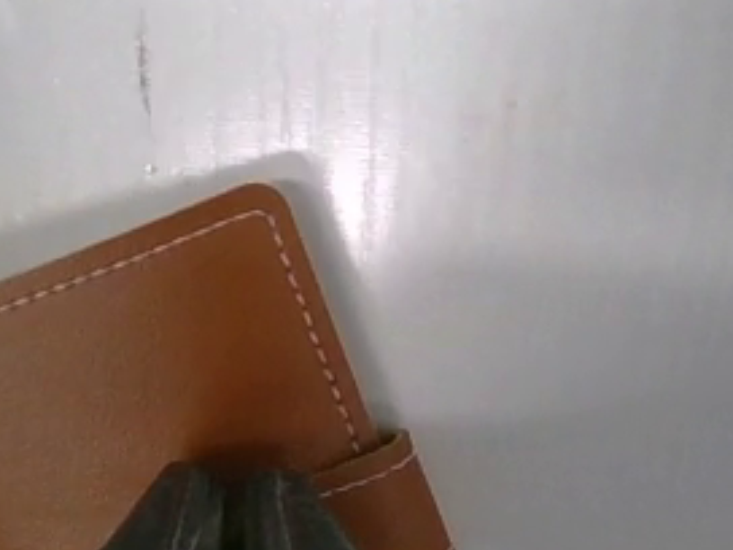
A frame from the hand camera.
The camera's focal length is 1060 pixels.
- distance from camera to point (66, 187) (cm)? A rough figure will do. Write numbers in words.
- Sixteen centimetres.
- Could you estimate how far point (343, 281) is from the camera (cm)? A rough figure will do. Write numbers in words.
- Sixteen centimetres.
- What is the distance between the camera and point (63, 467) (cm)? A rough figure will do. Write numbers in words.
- Fifteen centimetres.
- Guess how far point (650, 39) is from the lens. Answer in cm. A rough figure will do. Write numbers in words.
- Fourteen centimetres.
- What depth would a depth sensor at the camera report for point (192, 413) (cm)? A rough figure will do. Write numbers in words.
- Fifteen centimetres.
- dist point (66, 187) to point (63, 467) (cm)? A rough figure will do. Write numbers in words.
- Four centimetres.
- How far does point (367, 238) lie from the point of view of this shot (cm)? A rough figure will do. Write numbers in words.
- Fifteen centimetres.
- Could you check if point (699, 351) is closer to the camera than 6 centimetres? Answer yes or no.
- No.
